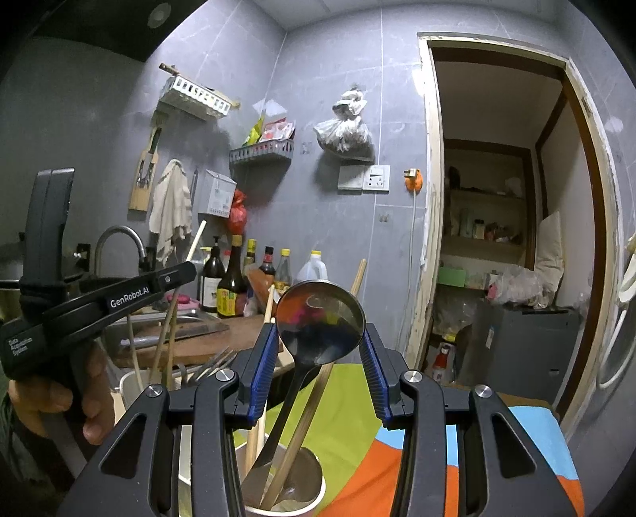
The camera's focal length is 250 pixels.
The dark metal ladle near <320, 318> sits 11.2 cm from the camera.
The distance from the camera to the surface at <293, 205> is 85.8 cm.
The surface at <124, 201> sits 55.8 cm from the camera.
